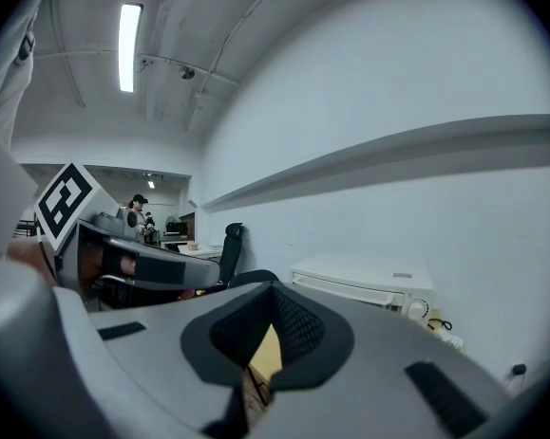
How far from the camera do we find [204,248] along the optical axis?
1.937 meters

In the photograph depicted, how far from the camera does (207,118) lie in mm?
2275

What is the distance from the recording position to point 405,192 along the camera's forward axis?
1.695 ft

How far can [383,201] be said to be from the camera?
23.50 inches

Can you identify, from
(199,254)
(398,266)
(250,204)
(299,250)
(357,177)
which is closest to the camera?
(398,266)

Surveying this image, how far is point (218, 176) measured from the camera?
6.063 feet

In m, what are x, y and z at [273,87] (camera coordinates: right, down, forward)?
(-0.016, -1.174, 0.996)

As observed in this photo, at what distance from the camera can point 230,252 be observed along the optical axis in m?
1.461

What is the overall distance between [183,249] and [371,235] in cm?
218.3

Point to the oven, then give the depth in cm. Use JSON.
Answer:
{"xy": [365, 287], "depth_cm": 31.3}

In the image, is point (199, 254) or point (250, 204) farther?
point (199, 254)

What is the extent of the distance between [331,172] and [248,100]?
1371mm

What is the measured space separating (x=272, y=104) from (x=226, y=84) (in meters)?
1.346

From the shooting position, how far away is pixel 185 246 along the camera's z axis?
198.2cm

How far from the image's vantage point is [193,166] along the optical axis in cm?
267.3

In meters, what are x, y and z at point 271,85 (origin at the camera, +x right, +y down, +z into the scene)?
(-0.034, -1.229, 1.018)

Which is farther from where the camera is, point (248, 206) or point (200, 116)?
point (200, 116)

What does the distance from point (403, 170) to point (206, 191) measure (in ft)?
8.369
